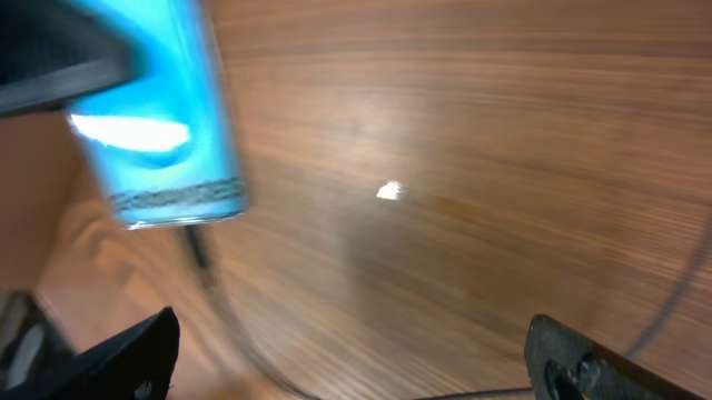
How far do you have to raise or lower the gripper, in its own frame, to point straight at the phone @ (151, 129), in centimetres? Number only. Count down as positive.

-3.7

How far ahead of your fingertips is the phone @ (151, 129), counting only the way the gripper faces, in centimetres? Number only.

6.9

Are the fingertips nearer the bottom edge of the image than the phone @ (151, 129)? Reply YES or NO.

YES.

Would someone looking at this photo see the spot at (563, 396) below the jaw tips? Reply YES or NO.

YES.

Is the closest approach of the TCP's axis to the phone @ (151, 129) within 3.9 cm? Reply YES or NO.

NO.

